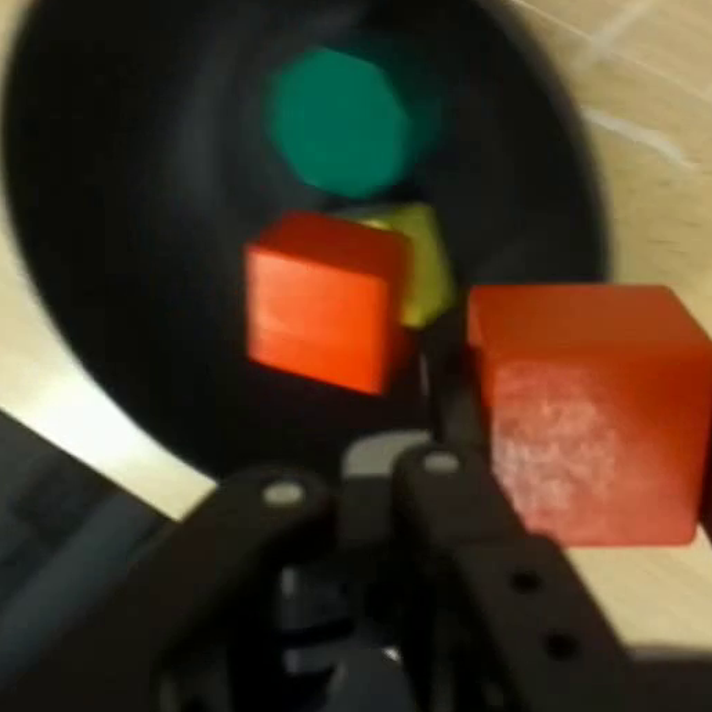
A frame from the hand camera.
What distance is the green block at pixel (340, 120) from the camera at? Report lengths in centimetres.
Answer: Close to 26.6 cm.
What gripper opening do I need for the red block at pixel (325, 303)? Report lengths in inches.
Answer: About 1.6 in.
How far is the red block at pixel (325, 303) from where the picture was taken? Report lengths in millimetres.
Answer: Somewhere near 261 mm.
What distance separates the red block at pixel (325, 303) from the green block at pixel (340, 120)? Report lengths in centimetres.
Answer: I get 4.9 cm.
